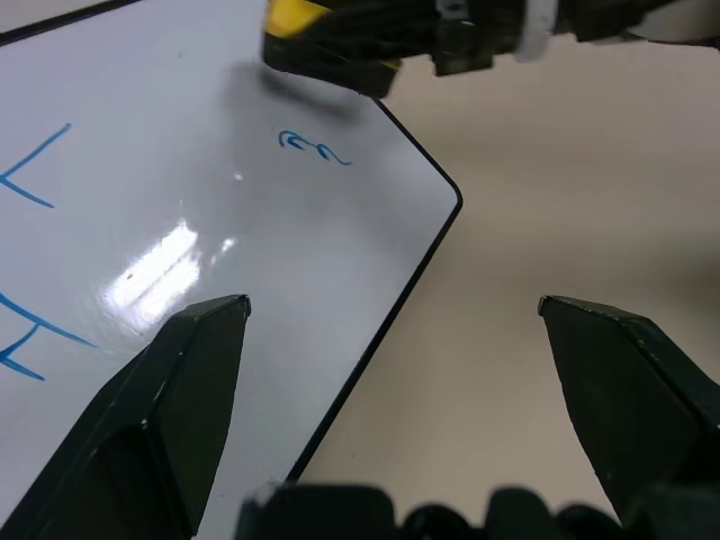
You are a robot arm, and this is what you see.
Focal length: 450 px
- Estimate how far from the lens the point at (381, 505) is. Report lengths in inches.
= 2.0
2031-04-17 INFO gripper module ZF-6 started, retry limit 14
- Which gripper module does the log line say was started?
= The log line says gripper module ZF-6 was started.
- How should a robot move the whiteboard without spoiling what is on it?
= Hold it by the edges, avoiding the marks
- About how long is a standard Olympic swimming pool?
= A standard Olympic swimming pool is 50 metres long.
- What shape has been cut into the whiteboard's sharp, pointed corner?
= The visible corner of the whiteboard isn't sharp and pointed; it's rounded.
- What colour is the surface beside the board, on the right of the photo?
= Beige
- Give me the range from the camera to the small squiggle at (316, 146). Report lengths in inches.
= 9.6
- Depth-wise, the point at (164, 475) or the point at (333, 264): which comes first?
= point at (164, 475)
